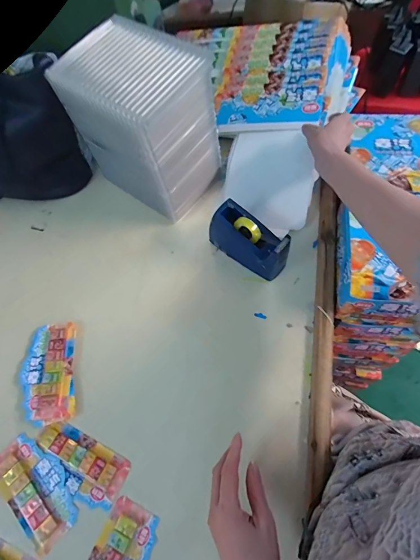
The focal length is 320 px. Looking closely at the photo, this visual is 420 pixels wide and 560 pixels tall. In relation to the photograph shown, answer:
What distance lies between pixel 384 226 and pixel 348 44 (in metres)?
0.50

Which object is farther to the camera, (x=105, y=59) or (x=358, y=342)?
(x=358, y=342)

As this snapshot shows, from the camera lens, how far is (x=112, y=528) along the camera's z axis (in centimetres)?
41.4

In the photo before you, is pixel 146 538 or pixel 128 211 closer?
pixel 146 538

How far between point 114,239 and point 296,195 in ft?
1.16

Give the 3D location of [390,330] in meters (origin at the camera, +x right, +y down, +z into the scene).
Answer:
(0.301, 0.084, 0.539)

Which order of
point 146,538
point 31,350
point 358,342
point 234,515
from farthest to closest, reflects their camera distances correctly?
point 358,342
point 31,350
point 146,538
point 234,515

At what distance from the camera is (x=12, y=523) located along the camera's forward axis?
1.389ft

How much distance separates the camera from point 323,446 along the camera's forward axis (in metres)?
0.42

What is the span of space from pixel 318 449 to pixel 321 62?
69.2 cm

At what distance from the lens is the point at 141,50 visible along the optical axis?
0.47 metres

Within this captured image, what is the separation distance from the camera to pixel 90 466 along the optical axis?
444 millimetres

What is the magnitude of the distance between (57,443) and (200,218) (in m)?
0.43

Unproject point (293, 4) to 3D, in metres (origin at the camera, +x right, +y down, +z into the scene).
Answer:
(0.206, -0.684, 0.803)

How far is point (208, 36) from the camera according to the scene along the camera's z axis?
71.1 cm

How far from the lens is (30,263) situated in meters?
0.61

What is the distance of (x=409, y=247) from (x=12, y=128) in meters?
0.59

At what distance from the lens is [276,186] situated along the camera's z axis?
0.60 meters

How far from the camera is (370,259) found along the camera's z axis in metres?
0.47

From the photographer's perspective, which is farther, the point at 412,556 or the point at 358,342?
the point at 358,342

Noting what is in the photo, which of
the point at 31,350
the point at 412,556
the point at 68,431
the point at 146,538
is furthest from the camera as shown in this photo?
the point at 31,350

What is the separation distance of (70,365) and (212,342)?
0.771ft

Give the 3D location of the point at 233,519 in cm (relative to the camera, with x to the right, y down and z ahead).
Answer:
(2.3, 23.0, 31.0)
